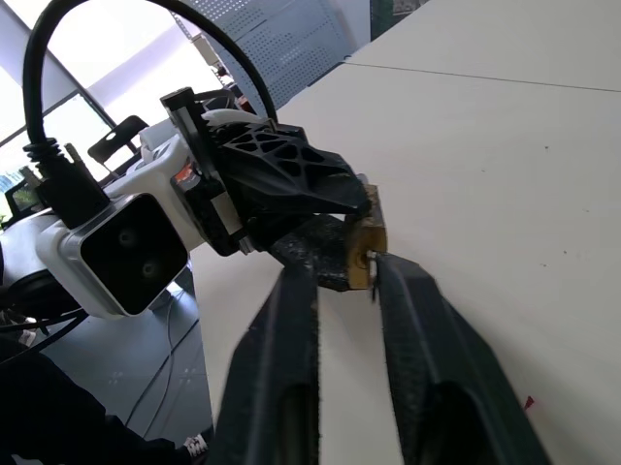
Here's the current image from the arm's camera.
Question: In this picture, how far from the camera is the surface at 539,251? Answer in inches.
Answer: 8.6 inches

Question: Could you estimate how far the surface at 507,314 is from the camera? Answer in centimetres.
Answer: 20.3 centimetres

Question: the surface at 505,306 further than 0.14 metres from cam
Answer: yes

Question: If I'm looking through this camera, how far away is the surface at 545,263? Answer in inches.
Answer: 8.3 inches

